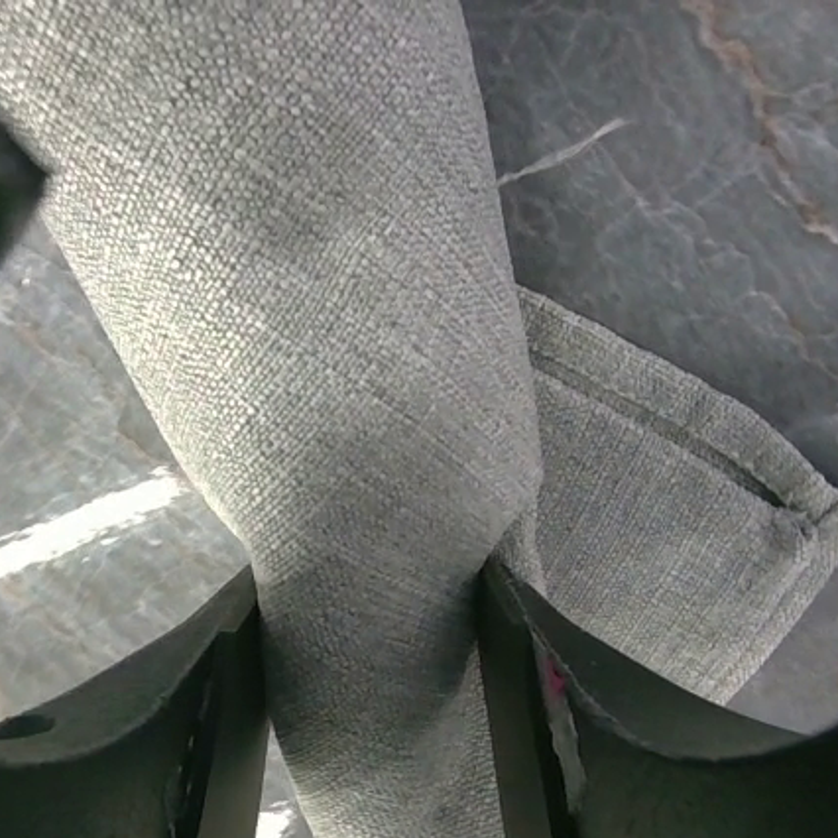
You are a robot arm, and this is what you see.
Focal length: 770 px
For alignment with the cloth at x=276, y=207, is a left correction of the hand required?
yes
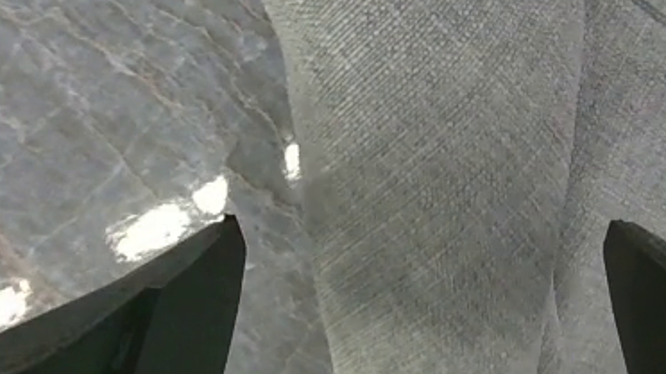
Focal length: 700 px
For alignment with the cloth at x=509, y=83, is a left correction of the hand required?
no
